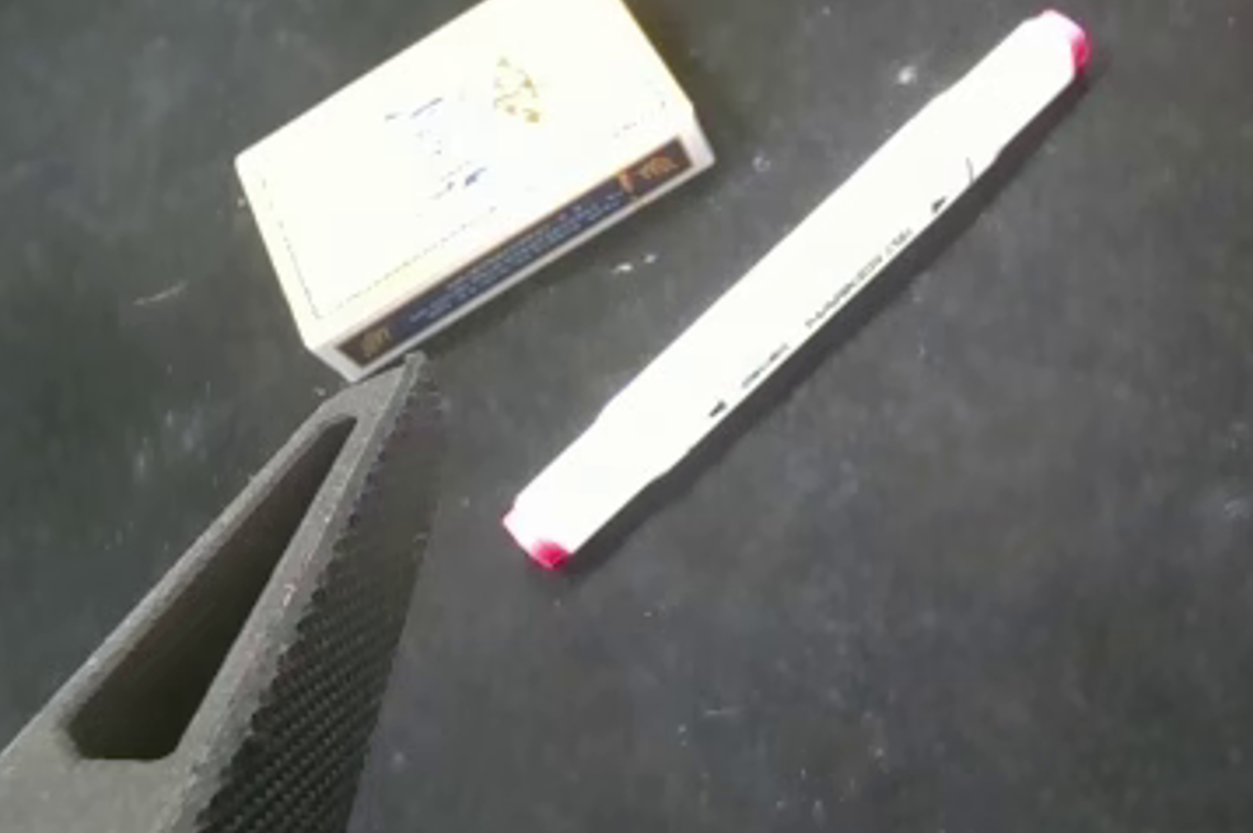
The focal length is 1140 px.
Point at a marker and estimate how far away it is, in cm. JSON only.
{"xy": [764, 316], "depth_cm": 22.0}
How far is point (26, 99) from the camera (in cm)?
31.6
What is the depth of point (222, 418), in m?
0.26
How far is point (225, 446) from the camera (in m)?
0.26
